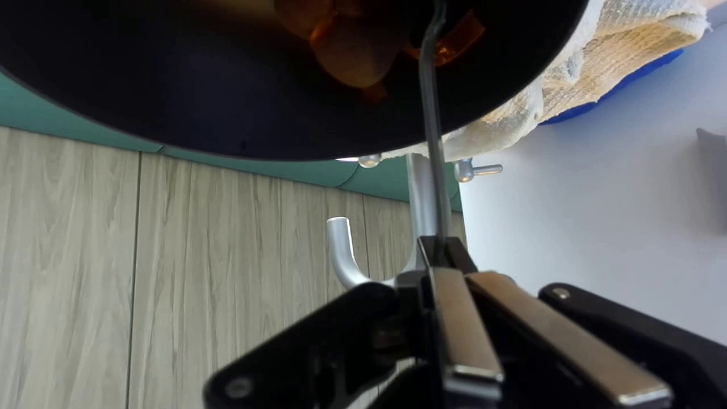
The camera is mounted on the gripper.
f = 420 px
Q1. From the camera, how far is the spot at pixel x=409, y=91 (cm)? Round it. Reply in plain English.
A1. Looking through the camera, the spot at pixel x=409, y=91 is about 19 cm away.

Q2. Work out how far the black bowl @ x=226, y=116 is from the camera's viewpoint. Report lengths in cm. Round it. Reply in plain English.
A2. The estimated depth of the black bowl @ x=226, y=116 from the camera is 19 cm.

Q3. From this vantage point, how far off is the spot at pixel x=197, y=189 (cm)? Round it. Reply in plain English.
A3. From the viewpoint of this photo, the spot at pixel x=197, y=189 is 142 cm away.

Q4. Compare the spot at pixel x=604, y=312 with the spot at pixel x=179, y=355: which one is closer to the camera? Reply in plain English.
A4. Out of the spot at pixel x=604, y=312 and the spot at pixel x=179, y=355, closest to the camera is the spot at pixel x=604, y=312.

Q5. What is the depth value of the spot at pixel x=318, y=151 (cm)? Round it. Reply in plain English.
A5. The depth of the spot at pixel x=318, y=151 is 20 cm.

Q6. Give me the range from the camera to the spot at pixel x=35, y=367. Report lengths in cm. Round it. Reply in plain English.
A6. The spot at pixel x=35, y=367 sits 103 cm from the camera.

Q7. What's the depth to the spot at pixel x=568, y=100 (cm)? Round it. Reply in plain English.
A7. From the viewpoint of this photo, the spot at pixel x=568, y=100 is 29 cm away.

